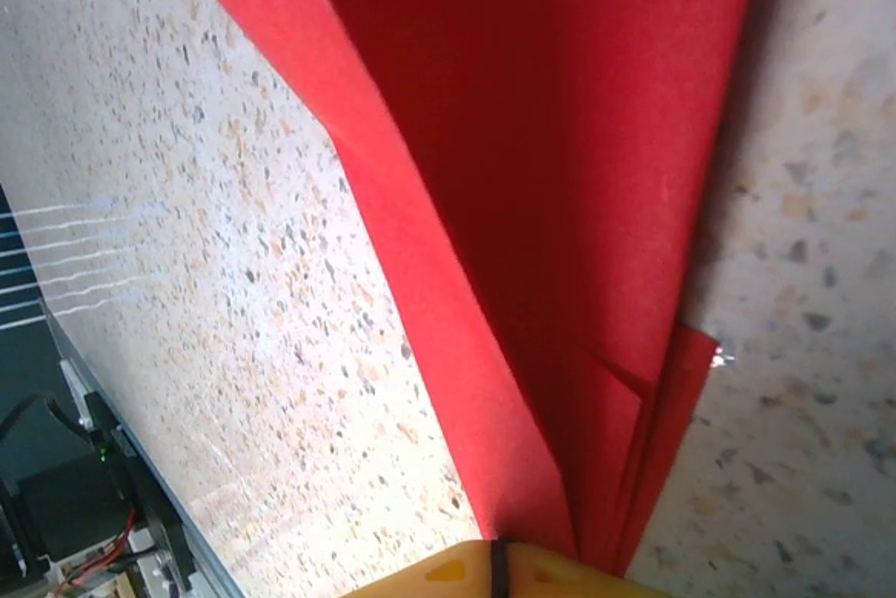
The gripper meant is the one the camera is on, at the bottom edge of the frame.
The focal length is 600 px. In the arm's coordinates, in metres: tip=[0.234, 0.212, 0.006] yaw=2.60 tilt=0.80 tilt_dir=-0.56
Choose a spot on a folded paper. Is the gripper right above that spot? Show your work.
Folded paper: pixel (538, 206)
Spot straight below the gripper: (515, 564)
Offset right in the image ≈ 0.009 m
Offset up in the image ≈ 0.058 m
Image right, in the arm's axes = (cos(yaw), sin(yaw)) = (cos(2.60), sin(2.60)) = (-0.857, 0.516)
Image up, in the arm's axes = (-sin(yaw), cos(yaw)) = (-0.516, -0.857)
Move = offset right · image right + offset up · image up = 0.009 · (-0.857, 0.516) + 0.058 · (-0.516, -0.857) = (-0.038, -0.045) m
New position = tip + move = (0.234, 0.212) + (-0.038, -0.045) = (0.196, 0.167) m
Length of the move = √((-0.038)² + (-0.045)²) = 0.059 m
Lined up (within 0.02 m)? 0.059 ≥ 0.02, so no
